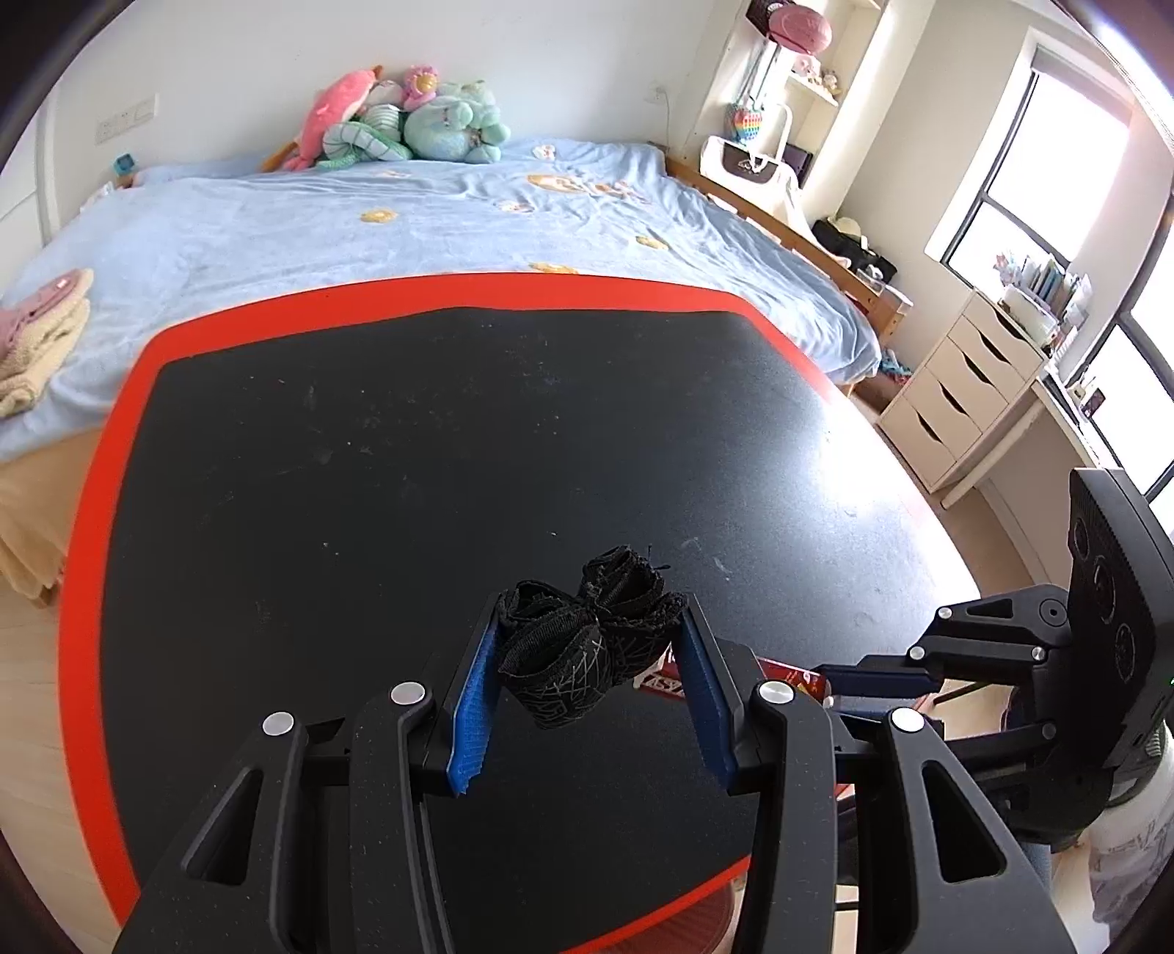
Q: distance from the black table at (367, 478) to the blue sheet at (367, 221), in centimetres?
A: 63.8
Q: Give your best guess for how wide the crumpled black fabric wad is. Report lengths in centimetres.
A: 3.2
Q: I need to know which is nearer the camera, the black table or the crumpled black fabric wad.
A: crumpled black fabric wad
